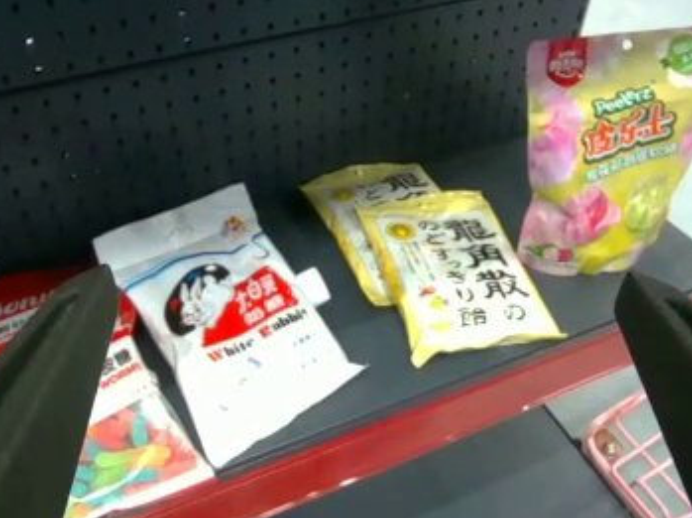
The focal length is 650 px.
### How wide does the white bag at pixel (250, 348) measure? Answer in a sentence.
From the image, the width of the white bag at pixel (250, 348) is estimated at 11.9 cm.

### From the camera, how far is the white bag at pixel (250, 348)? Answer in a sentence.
The camera sees the white bag at pixel (250, 348) at a depth of 48.2 cm.

